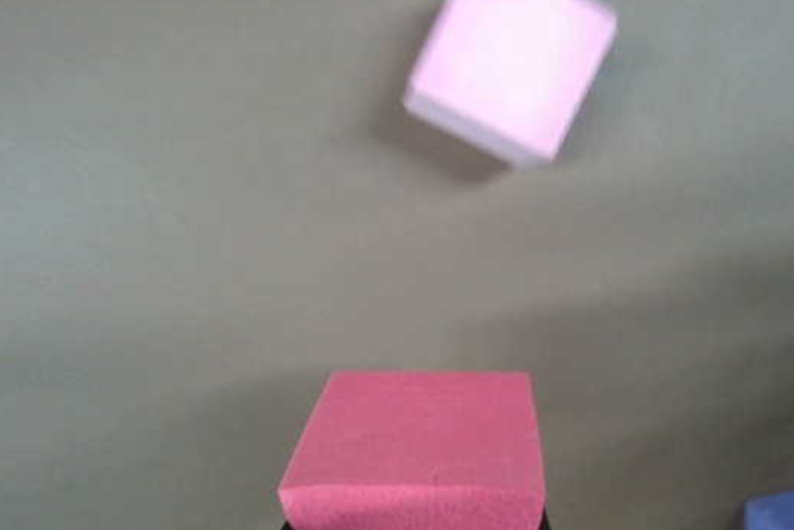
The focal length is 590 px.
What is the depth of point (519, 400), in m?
0.16
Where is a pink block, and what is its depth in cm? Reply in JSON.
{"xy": [518, 43], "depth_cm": 22.3}
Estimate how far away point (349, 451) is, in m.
0.14
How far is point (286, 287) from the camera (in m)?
0.29
